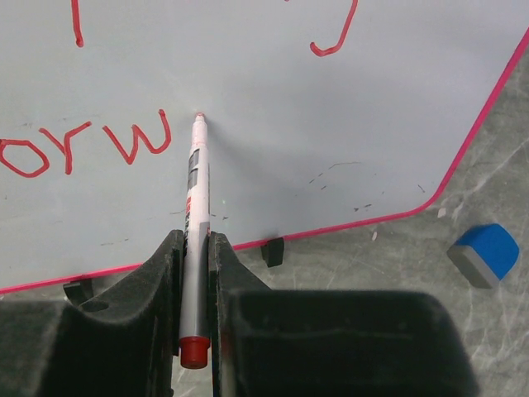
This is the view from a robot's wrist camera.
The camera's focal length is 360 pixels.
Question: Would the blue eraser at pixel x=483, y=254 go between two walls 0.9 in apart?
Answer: no

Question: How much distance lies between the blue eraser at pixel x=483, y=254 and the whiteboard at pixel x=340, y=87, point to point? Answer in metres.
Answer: That's roughly 0.237 m.

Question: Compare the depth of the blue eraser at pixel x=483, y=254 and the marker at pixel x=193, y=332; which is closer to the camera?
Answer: Looks like the marker.

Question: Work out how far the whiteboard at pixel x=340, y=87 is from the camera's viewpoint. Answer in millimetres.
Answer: 202 mm.

